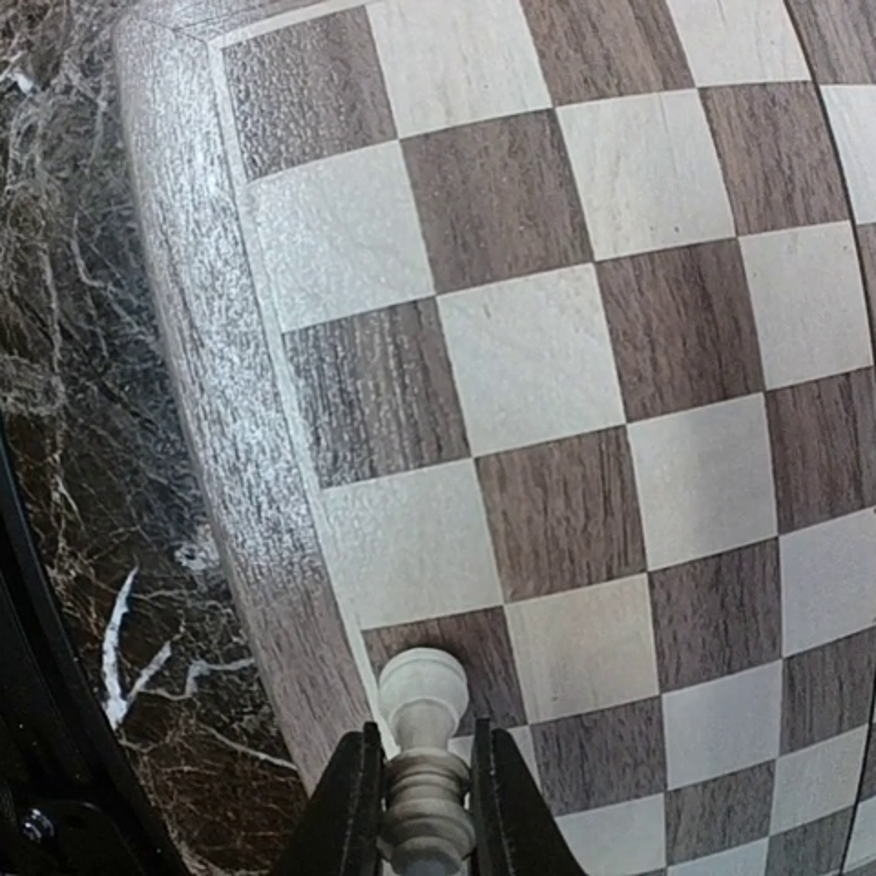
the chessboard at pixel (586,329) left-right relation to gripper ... Right.
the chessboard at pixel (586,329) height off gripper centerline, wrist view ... 5.8 cm up.
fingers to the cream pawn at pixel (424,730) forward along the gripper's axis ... 0.7 cm.
